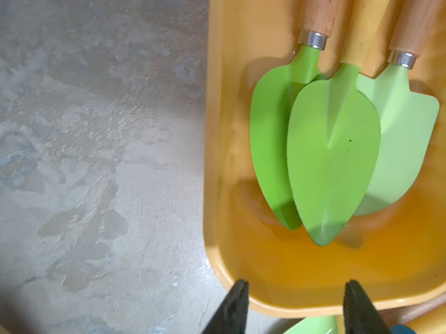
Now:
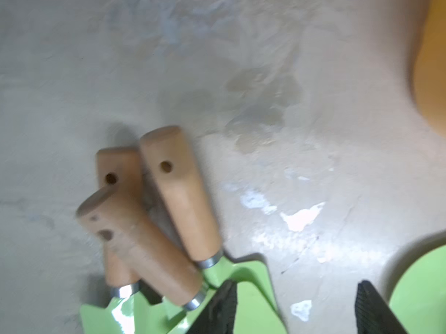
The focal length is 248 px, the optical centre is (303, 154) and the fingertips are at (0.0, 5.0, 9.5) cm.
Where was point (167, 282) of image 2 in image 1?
out of view
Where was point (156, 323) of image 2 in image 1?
out of view
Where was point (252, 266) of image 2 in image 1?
out of view
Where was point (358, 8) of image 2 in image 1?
[170, 139]
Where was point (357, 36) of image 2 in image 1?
[174, 163]
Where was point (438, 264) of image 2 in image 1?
out of view
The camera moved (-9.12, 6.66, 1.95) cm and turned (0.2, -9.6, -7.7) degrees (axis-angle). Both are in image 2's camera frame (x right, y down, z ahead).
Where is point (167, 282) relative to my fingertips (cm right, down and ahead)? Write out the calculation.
Match in image 1: out of view, so can't triangulate
Depth ~ 14.2 cm
Right of the camera ~ -7.8 cm
Down from the camera ~ 6.9 cm
From the fingertips = (right, down, depth) - fingertips = (-7.8, 6.9, 14.2) - (0.0, 5.0, 9.5) = (-7.8, 1.9, 4.7) cm
Between the fingers? no
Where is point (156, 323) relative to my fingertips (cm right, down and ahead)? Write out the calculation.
Match in image 1: out of view, so can't triangulate
Depth ~ 16.8 cm
Right of the camera ~ -10.0 cm
Down from the camera ~ 10.8 cm
From the fingertips = (right, down, depth) - fingertips = (-10.0, 10.8, 16.8) - (0.0, 5.0, 9.5) = (-10.0, 5.8, 7.3) cm
Between the fingers? no
